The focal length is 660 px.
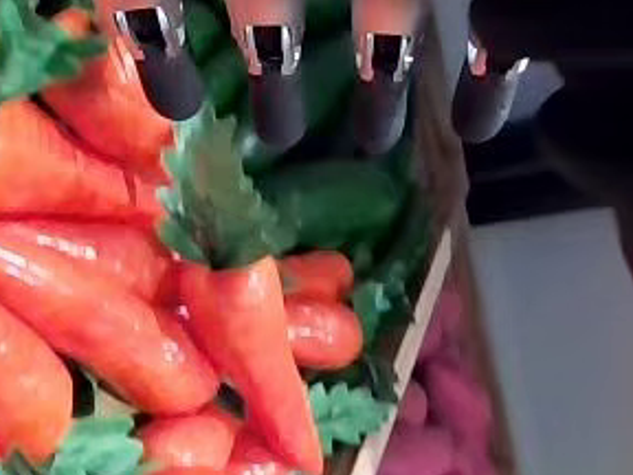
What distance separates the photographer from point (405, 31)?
14.6cm

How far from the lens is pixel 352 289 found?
0.405 metres

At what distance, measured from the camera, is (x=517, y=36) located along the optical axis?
0.079 metres

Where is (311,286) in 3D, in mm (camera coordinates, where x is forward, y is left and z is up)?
(366, 2, -27)

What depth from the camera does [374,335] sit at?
1.403 ft

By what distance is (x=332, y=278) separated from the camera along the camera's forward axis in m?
0.380

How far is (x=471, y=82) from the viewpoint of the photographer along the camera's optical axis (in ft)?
0.464

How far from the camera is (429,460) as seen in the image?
1.591 ft

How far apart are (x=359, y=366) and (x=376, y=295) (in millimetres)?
52

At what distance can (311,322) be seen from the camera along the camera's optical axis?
35.4 cm

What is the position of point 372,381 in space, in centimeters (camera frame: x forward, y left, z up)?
(40.0, -3.4, -8.7)

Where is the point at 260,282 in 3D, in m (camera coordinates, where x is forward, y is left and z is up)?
(0.274, 0.022, -0.018)

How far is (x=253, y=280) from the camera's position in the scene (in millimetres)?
272

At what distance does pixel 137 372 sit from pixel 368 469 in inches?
7.42
